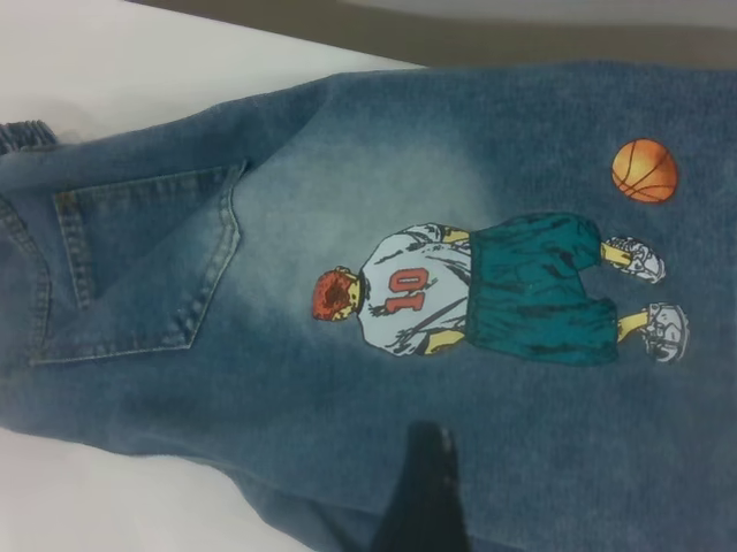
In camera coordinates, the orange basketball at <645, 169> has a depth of 28.4 cm.
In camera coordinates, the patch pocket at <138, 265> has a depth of 35.1 cm.
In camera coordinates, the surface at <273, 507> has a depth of 33.0 cm.
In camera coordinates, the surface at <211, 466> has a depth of 35.1 cm.
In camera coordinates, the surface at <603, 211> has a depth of 28.0 cm.
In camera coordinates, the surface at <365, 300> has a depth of 30.9 cm.
